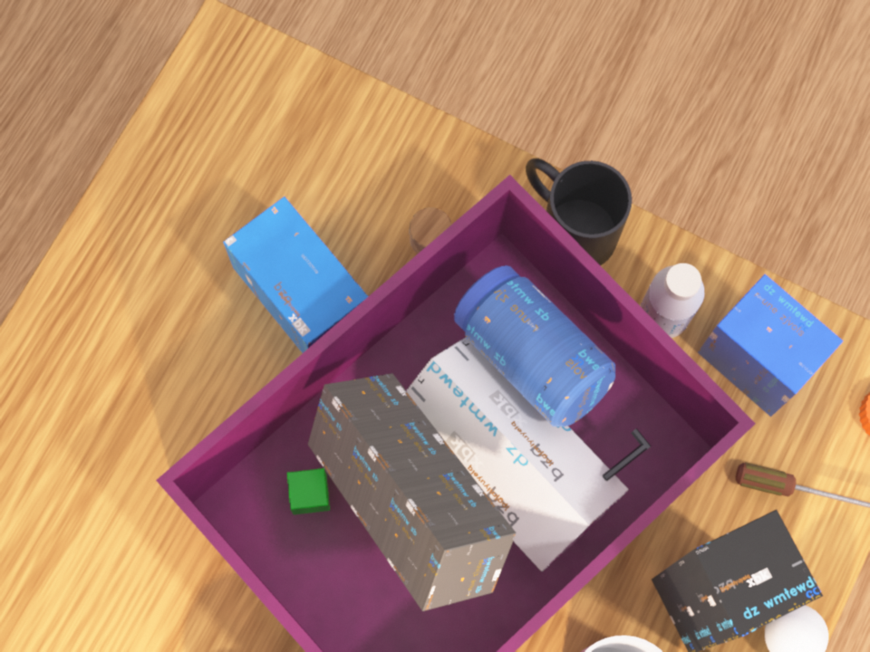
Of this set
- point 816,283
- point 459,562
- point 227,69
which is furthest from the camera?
point 816,283

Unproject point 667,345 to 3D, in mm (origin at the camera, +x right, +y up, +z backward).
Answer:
(197, -16, -1275)

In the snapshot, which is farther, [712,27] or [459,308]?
[712,27]

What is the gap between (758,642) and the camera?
1328 mm

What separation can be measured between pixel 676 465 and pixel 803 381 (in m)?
0.145

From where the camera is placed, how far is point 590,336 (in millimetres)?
1398

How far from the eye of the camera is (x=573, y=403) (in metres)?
1.247

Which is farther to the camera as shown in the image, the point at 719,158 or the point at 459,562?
the point at 719,158

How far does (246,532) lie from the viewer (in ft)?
4.416

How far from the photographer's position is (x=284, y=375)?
4.149 ft

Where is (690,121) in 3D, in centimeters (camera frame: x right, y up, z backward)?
(38.3, 30.7, -226.5)

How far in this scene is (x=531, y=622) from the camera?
121.3 cm

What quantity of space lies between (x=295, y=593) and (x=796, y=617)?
1.423 ft

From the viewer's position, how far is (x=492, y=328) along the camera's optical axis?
1273 millimetres

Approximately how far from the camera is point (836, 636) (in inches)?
81.29

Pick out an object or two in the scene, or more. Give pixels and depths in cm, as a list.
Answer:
- screwdriver (780, 483): 134.5 cm
- cube (308, 491): 132.3 cm

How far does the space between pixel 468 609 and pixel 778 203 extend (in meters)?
1.110

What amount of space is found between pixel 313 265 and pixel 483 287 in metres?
0.159
